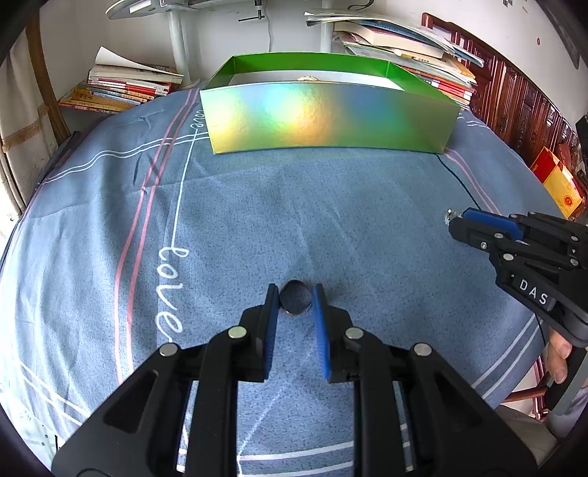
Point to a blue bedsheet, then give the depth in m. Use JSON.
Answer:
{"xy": [257, 206], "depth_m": 0.172}

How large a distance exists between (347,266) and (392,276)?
0.03 metres

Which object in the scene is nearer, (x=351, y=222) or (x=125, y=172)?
(x=351, y=222)

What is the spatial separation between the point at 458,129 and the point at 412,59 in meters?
0.17

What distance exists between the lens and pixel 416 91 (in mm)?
247

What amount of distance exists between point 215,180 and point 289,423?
0.634 ft

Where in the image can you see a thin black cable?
[462,184]

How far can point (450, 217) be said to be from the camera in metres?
0.17

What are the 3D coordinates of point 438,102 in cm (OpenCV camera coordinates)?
(15.2, -13.7, 17.1)

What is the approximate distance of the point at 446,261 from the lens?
143mm

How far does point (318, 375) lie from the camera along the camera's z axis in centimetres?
10.2

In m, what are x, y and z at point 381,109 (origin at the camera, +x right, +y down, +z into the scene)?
(0.085, -0.120, 0.184)

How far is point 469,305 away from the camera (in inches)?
4.72

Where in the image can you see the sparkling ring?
(447,217)

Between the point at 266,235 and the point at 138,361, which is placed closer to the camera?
the point at 138,361

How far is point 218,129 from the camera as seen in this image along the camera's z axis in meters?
0.19

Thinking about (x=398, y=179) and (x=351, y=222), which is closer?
(x=351, y=222)

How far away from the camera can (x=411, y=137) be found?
21.0 centimetres

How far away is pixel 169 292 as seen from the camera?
12.8cm

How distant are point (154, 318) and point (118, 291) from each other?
0.134 ft
